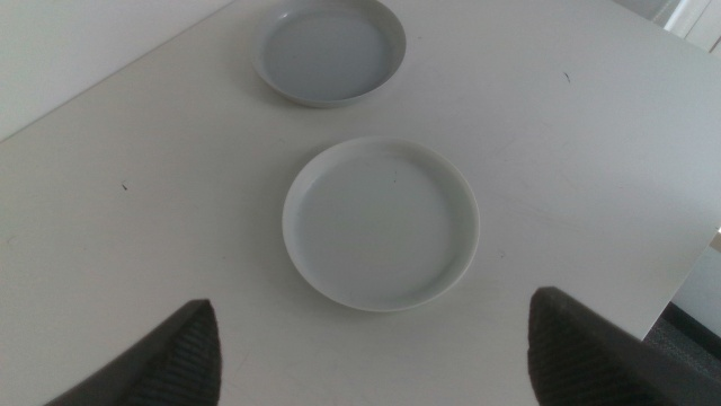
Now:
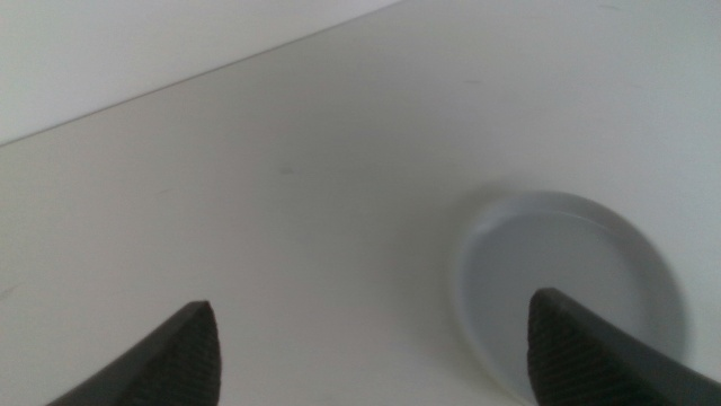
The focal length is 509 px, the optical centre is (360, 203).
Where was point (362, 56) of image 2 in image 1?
[185, 68]
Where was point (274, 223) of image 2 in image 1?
[128, 232]
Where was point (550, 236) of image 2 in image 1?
[372, 177]
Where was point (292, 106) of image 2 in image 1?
[126, 126]
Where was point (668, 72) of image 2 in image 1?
[453, 22]
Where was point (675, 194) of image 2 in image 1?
[471, 119]
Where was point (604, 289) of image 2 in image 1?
[422, 207]
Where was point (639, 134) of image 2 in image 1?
[436, 78]
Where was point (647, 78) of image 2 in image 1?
[436, 31]
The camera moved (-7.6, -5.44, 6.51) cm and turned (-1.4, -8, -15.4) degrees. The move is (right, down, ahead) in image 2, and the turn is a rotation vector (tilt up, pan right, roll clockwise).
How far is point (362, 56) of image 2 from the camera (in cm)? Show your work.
In image 1: (185, 68)
Lens distortion: small
Corrected for the turn = (185, 68) rotated by (1.4, 8, 15.4) degrees = (302, 28)
Parallax in x = 302 − 362 = -60 px
Pixels from centre = 302 − 360 = -58 px
Depth = (focal length × move right − pixels from centre × move ahead) / parallax = (509 × (-7.6) − (-58) × 6.51) / (-60) = (-3868.4 − (-377.58)) / (-60) = -3490.82 / (-60) = 58.2 cm
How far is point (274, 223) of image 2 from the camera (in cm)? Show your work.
In image 1: (128, 232)
Lens distortion: small
Corrected for the turn = (128, 232) rotated by (1.4, 8, 15.4) degrees = (211, 168)
Parallax in x = 211 − 274 = -63 px
Pixels from centre = 211 − 360 = -149 px
Depth = (focal length × move right − pixels from centre × move ahead) / parallax = (509 × (-7.6) − (-149) × 6.51) / (-63) = (-3868.4 − (-969.99)) / (-63) = -2898.41 / (-63) = 46.0 cm
